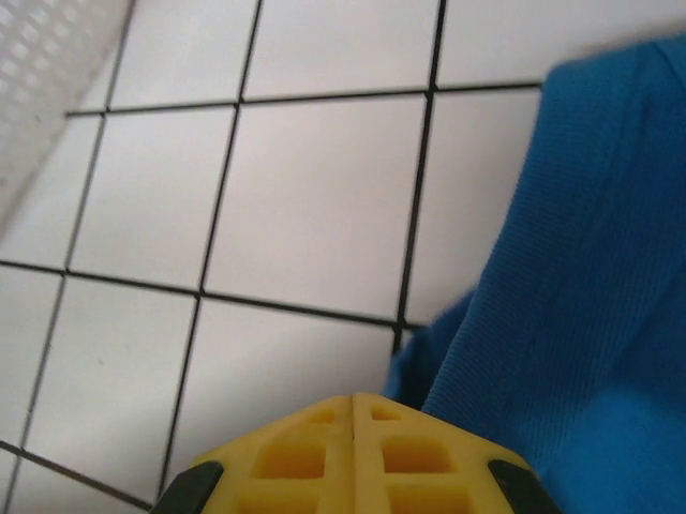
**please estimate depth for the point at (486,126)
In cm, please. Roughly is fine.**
17

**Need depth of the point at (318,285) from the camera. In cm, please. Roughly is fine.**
18

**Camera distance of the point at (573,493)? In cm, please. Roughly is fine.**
13

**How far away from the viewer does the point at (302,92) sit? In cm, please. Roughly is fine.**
21

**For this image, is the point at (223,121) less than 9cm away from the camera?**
No.

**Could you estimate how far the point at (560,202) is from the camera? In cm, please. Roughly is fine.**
13

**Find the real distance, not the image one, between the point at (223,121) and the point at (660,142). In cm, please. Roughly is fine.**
19

